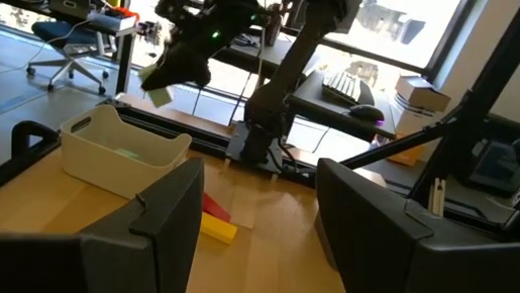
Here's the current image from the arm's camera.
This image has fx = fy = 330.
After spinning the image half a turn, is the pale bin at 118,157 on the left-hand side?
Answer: No
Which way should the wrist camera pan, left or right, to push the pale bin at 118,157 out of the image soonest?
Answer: Right
